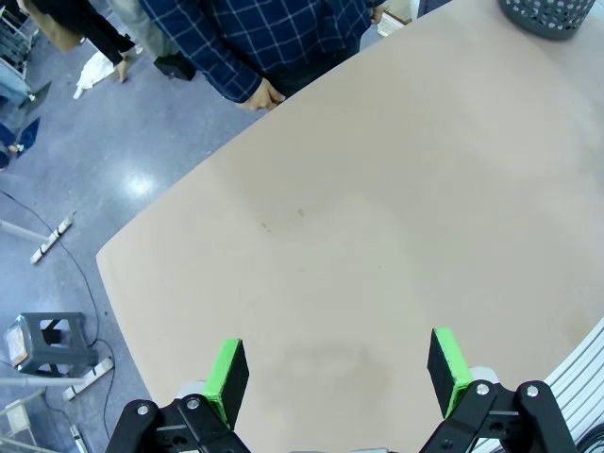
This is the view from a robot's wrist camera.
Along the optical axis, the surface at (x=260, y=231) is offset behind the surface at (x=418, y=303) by 3.2 inches.
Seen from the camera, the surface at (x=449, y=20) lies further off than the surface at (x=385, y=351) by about 4.3 inches.
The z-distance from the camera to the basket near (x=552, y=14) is 15.4 inches.
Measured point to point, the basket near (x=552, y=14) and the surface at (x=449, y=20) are 8.2 inches apart.
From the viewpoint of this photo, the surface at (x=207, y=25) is 19.4 inches away.
